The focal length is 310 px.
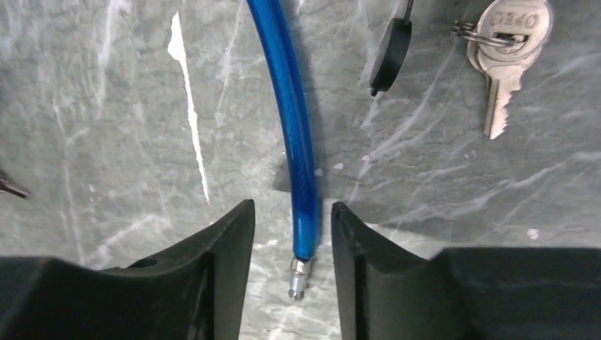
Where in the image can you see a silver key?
[505, 67]

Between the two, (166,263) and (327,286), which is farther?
(327,286)

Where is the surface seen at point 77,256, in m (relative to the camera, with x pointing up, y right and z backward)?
(-0.077, -0.199, -0.264)

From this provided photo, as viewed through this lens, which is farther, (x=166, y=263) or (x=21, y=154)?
(x=21, y=154)

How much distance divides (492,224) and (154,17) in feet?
0.590

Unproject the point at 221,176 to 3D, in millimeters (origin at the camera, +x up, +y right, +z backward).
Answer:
(-5, -47, -171)

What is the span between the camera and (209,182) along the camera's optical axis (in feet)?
0.576

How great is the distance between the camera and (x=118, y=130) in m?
0.185

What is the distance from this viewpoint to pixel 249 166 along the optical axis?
161mm

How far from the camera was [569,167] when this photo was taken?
0.111 metres

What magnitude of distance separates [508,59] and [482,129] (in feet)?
0.103

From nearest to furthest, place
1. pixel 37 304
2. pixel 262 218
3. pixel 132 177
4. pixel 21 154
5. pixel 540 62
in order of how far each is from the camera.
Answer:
pixel 37 304 < pixel 540 62 < pixel 262 218 < pixel 132 177 < pixel 21 154

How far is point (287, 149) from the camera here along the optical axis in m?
0.137

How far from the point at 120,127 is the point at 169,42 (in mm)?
68

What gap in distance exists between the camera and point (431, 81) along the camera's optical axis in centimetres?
11.6

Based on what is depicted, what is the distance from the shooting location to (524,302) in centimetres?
3.0

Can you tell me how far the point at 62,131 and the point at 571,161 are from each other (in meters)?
0.276

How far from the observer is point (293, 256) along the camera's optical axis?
0.570 feet
